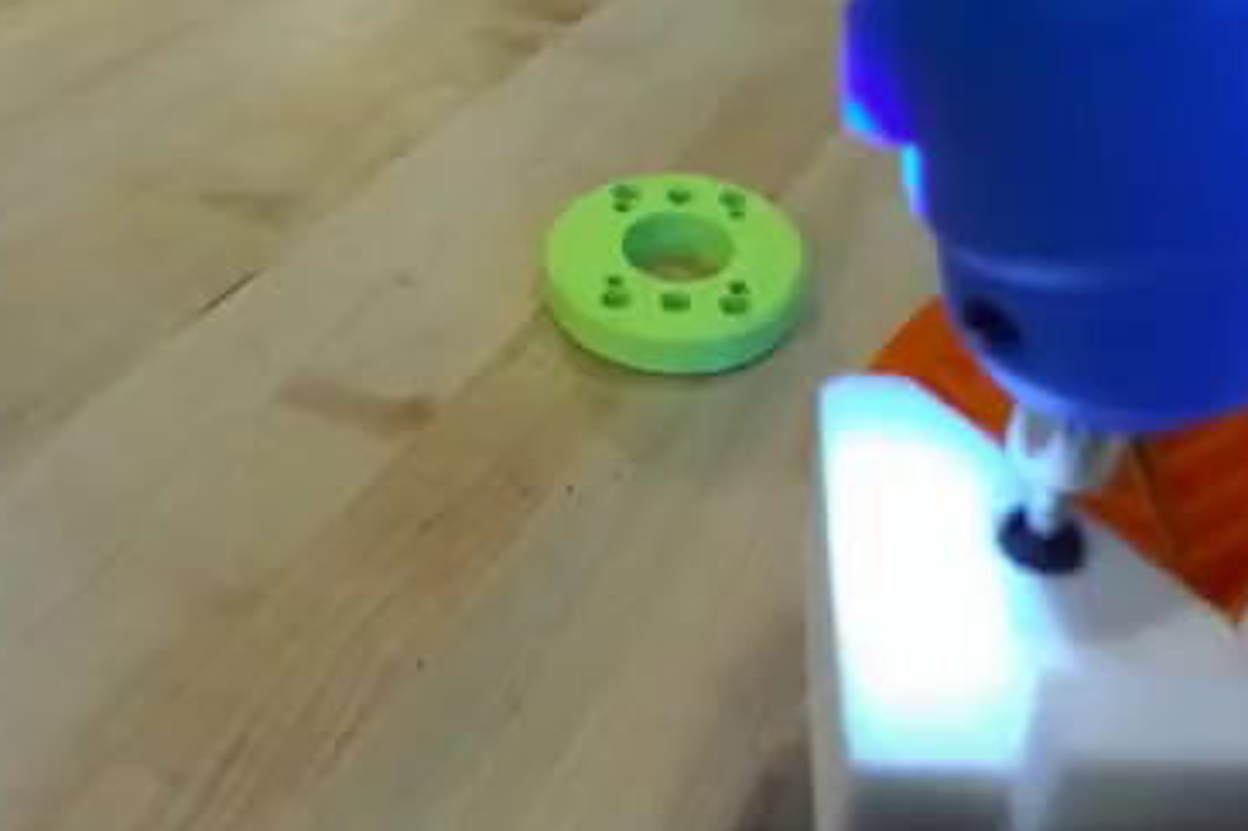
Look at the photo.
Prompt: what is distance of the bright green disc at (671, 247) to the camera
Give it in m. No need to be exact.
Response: The depth is 0.44 m.

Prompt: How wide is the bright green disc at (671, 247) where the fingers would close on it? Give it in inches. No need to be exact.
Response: About 3 in, judging by the image.

